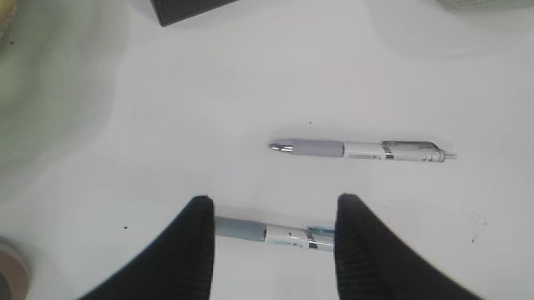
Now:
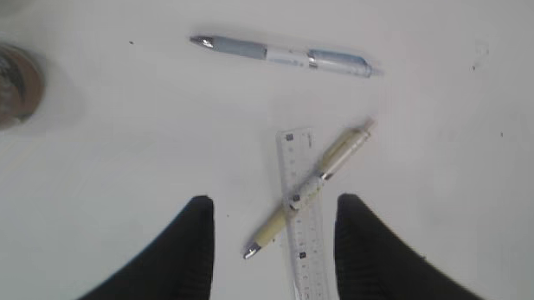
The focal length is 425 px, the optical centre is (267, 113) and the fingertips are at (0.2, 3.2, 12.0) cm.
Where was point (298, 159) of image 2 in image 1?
out of view
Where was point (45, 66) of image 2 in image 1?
[32, 256]
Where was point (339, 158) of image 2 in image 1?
out of view
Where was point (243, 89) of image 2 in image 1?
[240, 272]
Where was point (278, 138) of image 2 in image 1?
out of view
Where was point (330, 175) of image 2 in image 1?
out of view
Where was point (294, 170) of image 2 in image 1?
out of view
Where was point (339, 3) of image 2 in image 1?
[337, 178]
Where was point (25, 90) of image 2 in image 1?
[11, 295]
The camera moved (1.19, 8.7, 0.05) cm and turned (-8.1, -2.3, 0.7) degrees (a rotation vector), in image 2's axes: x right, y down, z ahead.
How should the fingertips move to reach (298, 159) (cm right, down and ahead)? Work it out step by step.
Same point in image 1: out of view, so can't triangulate
Estimated depth ≈ 32.4 cm
Right of the camera = (x - centre x) · depth / focal length = (298 - 267) · 32.4 / 425 = 2.4 cm
Down from the camera = (y - centre y) · depth / focal length = (159 - 113) · 32.4 / 425 = 3.5 cm
Offset = (right, down, depth) - fingertips = (2.4, 3.5, 32.4) - (0.2, 3.2, 12.0) = (2.2, 0.3, 20.4) cm
Between the fingers? no
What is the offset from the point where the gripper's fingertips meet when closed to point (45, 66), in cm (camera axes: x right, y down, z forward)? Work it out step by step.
Same point in image 1: (32, 256)
Lens distortion: small
Corrected for the turn = (32, 256) rotated by (8.1, 2.3, -0.7) degrees = (63, 192)
Parallax in y = 192 - 66 = 126 px
Pixels from centre = 192 - 113 = 79 px
Depth = (focal length · move down - pixels from centre · move ahead) / parallax = (425 · 8.7 - 79 · 0.05) / 126 = (3697.5 - 3.95) / 126 = 3693.55 / 126 = 29.3 cm
Right of the camera ≈ -15.1 cm
Down from the camera ≈ -3.3 cm
Offset = (right, down, depth) - fingertips = (-15.1, -3.3, 29.3) - (0.2, 3.2, 12.0) = (-15.3, -6.5, 17.3) cm
Between the fingers? no
